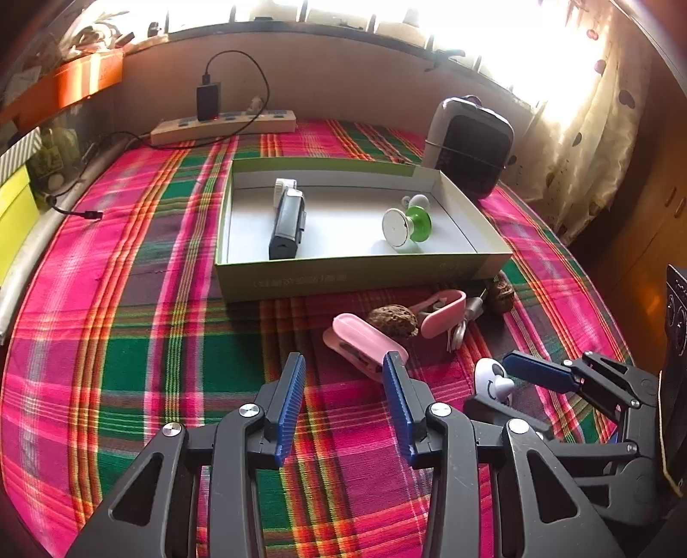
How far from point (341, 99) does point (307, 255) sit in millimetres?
447

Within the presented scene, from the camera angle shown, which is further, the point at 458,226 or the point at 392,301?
the point at 458,226

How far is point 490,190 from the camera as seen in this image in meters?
0.314

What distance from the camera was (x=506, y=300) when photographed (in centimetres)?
18.7

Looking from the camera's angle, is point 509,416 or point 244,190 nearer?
point 509,416

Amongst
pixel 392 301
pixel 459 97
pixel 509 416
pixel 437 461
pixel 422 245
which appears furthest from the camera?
pixel 459 97

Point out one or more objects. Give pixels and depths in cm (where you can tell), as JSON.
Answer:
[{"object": "dark small heater", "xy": [470, 146], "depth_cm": 27.2}, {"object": "shallow green-and-white box", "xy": [357, 275], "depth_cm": 17.2}, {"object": "white panda-faced dome", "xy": [494, 382], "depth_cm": 13.3}, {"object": "curtain", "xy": [580, 142]}, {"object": "green spool", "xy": [417, 219], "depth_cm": 21.0}, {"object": "charger", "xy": [208, 101], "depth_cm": 30.6}]

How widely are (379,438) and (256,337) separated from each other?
0.091m

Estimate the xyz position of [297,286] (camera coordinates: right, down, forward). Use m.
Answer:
(-0.029, -0.003, 0.165)

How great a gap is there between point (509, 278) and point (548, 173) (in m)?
0.619

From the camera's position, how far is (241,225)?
20.7 centimetres

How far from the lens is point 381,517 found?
0.097 metres

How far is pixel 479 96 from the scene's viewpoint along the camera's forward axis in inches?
18.11

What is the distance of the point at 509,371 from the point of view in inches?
5.99

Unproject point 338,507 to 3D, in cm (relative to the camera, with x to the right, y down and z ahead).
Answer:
(-0.2, 10.6, 9.9)

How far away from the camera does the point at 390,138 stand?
1.496 feet

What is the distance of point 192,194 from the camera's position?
22.9cm

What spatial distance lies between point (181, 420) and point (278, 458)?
0.084m
